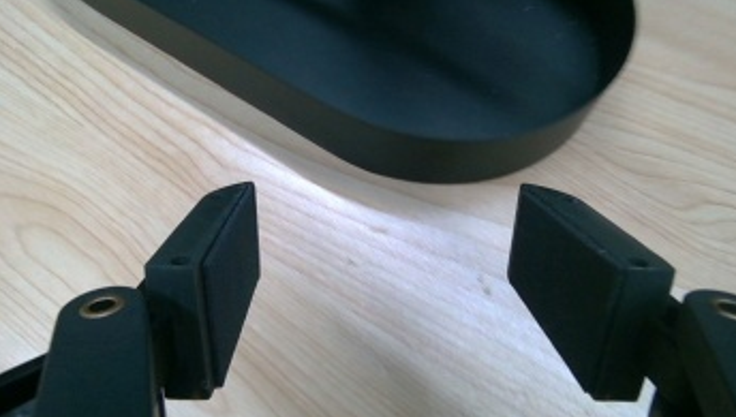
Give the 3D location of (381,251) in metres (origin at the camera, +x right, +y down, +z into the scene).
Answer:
(0.005, 0.015, 0.166)

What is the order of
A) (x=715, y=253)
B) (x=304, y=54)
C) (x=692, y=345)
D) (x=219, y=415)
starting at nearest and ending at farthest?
(x=692, y=345), (x=219, y=415), (x=715, y=253), (x=304, y=54)

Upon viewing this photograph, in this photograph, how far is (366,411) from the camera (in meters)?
0.142

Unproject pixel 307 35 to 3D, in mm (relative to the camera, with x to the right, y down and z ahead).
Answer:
(-28, -79, 209)

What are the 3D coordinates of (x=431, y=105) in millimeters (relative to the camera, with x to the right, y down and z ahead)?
(26, -43, 193)

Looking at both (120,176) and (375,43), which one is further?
(375,43)

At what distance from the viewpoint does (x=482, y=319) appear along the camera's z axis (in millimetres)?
156

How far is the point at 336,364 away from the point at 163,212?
3.31 inches

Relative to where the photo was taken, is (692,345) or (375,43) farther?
(375,43)

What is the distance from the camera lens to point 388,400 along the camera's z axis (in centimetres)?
14.4

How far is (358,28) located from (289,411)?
16.2 cm

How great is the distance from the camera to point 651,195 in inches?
7.12

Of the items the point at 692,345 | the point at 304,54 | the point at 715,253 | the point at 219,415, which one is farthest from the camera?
the point at 304,54

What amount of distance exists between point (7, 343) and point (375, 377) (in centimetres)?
12.0

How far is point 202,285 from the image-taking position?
7.0cm

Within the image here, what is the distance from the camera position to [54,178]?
0.174 m

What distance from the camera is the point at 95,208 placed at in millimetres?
169

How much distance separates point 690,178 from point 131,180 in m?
0.216

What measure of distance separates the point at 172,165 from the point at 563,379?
15.8cm

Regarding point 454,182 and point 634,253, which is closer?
point 634,253

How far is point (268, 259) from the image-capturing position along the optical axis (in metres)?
0.162

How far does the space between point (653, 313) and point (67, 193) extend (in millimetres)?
187

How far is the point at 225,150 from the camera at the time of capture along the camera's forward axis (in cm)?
18.2
